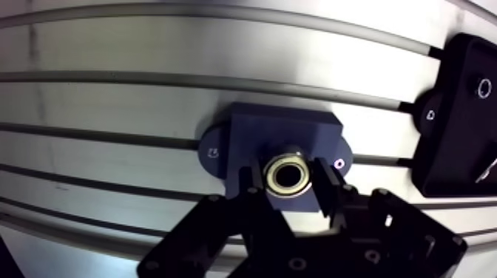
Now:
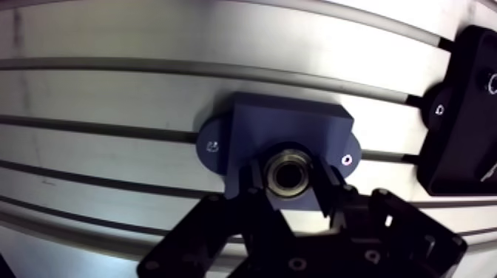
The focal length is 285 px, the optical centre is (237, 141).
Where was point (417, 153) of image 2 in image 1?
[411, 157]
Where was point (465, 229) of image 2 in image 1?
[462, 231]
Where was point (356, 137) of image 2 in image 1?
[347, 143]
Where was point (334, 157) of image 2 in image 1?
[329, 162]
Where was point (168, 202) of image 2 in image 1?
[176, 205]
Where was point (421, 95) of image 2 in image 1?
[412, 101]
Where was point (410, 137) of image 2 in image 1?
[404, 141]
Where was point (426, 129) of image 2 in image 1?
[418, 134]
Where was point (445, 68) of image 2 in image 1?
[435, 75]
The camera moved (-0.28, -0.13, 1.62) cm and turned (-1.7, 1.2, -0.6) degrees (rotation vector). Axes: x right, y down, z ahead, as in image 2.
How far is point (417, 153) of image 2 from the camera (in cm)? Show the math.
In image 1: (411, 157)
Lens distortion: too large to triangulate
Depth ≈ 20.5 cm
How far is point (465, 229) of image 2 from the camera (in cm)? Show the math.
In image 1: (462, 231)
Lens distortion: too large to triangulate
Depth ≈ 25.3 cm
